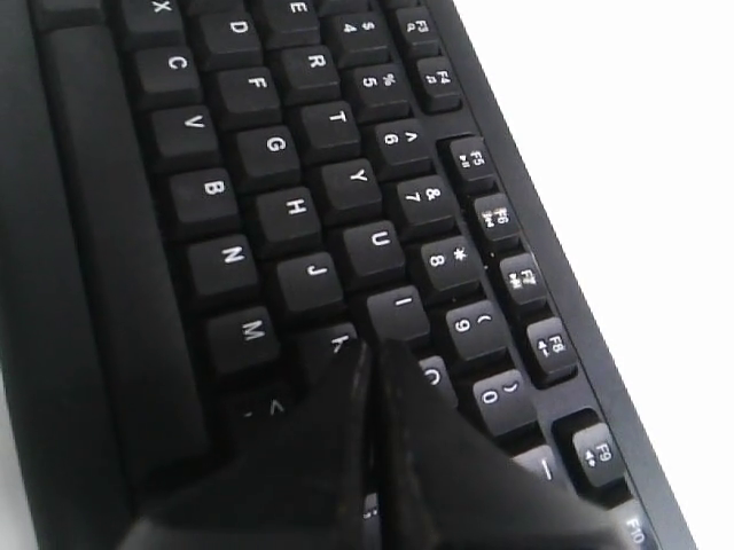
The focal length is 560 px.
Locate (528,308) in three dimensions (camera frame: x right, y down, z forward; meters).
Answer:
(0.044, 0.016, 0.155)

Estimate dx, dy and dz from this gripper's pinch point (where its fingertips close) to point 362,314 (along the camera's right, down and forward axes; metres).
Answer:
(-0.002, -0.018, 0.022)

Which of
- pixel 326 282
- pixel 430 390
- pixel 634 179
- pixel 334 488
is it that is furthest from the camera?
pixel 634 179

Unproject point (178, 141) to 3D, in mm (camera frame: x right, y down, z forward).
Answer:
(-48, -28, 146)

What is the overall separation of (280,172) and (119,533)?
3.54 inches

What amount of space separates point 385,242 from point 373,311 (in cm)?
2.0

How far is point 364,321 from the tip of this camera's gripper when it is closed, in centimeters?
2.7

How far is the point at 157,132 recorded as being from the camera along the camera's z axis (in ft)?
0.478

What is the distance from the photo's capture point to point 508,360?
0.489ft

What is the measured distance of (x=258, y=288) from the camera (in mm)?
139

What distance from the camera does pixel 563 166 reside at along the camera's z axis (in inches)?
8.14

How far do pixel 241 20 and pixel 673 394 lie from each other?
17.9 centimetres

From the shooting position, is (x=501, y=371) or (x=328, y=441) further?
(x=501, y=371)

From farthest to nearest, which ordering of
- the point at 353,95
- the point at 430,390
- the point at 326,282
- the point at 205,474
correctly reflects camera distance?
the point at 353,95 → the point at 326,282 → the point at 205,474 → the point at 430,390

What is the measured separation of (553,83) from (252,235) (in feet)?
0.460

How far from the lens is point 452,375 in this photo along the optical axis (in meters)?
0.144

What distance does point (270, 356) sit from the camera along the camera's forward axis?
0.436 ft

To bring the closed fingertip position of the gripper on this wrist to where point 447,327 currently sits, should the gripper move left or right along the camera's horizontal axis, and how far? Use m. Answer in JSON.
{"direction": "right", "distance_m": 0.019}

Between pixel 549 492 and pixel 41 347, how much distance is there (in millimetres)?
111

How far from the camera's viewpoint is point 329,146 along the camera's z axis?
0.156 meters

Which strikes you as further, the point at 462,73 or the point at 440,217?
the point at 462,73

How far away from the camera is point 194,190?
0.143 meters

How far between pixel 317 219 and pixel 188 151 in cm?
3.7

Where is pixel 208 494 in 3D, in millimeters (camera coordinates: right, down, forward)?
(-16, 25, 59)

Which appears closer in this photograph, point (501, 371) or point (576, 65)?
point (501, 371)

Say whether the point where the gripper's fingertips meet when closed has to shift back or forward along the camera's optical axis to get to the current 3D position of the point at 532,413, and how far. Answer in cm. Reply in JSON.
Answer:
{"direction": "forward", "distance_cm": 2.4}

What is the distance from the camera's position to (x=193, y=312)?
0.134 meters
